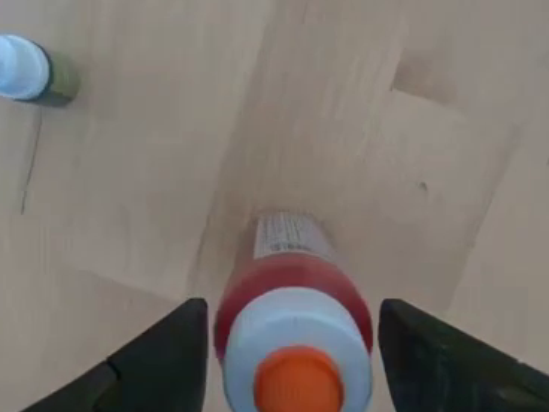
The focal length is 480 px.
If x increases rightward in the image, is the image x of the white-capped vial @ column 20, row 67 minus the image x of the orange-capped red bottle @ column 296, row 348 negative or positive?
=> Negative.
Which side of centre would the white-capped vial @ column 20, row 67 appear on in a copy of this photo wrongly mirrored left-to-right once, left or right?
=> Right.
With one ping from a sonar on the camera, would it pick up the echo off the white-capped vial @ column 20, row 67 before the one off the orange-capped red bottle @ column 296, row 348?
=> No.
